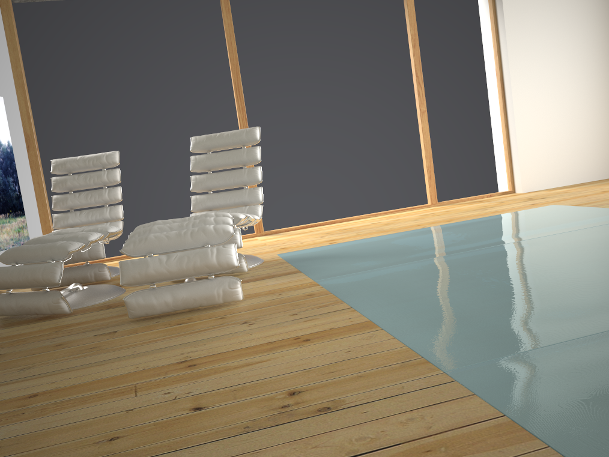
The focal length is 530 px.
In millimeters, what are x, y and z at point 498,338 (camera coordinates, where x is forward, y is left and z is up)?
(1718, -623, -352)

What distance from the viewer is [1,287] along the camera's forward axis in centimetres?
303

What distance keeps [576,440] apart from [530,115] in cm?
519

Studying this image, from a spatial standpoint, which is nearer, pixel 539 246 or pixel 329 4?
pixel 539 246

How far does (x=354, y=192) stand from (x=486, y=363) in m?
3.95

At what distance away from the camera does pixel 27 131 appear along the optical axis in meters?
4.63

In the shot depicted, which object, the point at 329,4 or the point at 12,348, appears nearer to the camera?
the point at 12,348

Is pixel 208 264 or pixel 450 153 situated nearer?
pixel 208 264

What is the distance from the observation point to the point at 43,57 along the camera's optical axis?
15.2 feet

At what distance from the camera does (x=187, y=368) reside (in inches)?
72.9

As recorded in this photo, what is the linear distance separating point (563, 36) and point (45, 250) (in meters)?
5.48

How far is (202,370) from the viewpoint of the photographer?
1.81 metres

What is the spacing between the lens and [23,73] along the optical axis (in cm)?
459

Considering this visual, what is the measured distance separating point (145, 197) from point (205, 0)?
6.29 feet

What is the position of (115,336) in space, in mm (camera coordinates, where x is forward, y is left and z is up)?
(2378, 838, -479)

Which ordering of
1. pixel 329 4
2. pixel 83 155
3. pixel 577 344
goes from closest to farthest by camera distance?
pixel 577 344 → pixel 83 155 → pixel 329 4

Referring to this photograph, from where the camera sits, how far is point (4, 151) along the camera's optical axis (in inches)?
1097

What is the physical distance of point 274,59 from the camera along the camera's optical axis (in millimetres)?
5114

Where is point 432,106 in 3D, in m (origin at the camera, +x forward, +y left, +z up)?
(5.55, -1.34, 1.28)

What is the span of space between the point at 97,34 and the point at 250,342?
12.6 ft

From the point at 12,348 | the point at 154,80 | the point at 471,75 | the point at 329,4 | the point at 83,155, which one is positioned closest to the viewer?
the point at 12,348

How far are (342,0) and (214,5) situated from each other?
126 centimetres

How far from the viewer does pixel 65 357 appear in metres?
2.18
